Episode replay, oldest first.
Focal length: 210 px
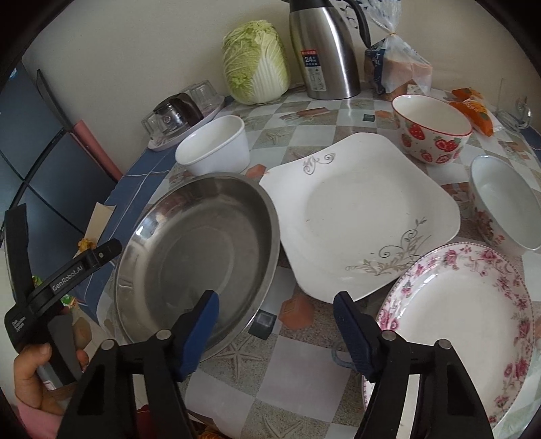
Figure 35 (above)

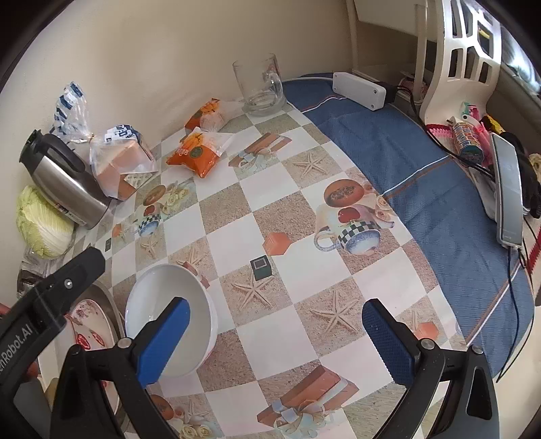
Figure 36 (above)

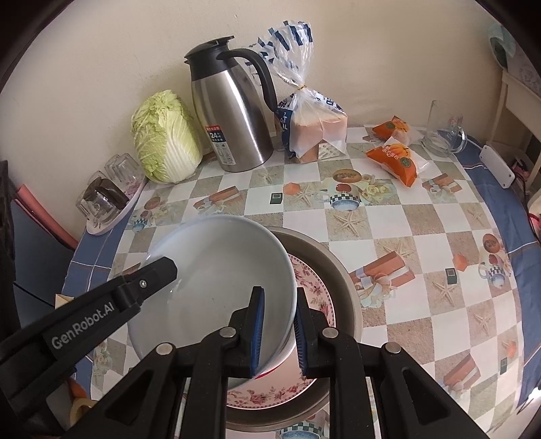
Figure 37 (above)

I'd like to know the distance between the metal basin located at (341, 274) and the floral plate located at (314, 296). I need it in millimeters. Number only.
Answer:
37
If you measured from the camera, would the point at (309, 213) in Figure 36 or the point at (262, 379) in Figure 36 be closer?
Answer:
point at (262, 379) in Figure 36
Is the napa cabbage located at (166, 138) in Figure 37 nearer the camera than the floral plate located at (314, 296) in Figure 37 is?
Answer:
no
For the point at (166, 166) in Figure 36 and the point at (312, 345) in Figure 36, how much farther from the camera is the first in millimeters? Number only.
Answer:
166
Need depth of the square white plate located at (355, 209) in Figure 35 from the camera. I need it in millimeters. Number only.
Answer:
192
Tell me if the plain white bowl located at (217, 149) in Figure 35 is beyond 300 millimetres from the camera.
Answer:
no
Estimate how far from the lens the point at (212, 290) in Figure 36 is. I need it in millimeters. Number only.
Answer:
221
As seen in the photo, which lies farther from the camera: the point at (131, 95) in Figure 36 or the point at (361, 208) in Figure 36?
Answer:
point at (131, 95) in Figure 36
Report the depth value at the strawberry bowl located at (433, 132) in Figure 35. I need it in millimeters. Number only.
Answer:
147
